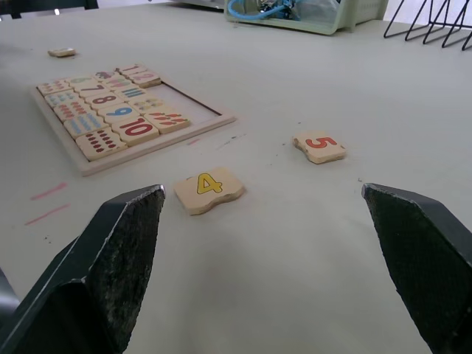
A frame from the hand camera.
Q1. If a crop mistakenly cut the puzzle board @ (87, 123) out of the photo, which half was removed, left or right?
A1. Left

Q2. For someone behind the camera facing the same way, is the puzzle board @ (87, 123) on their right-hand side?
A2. No

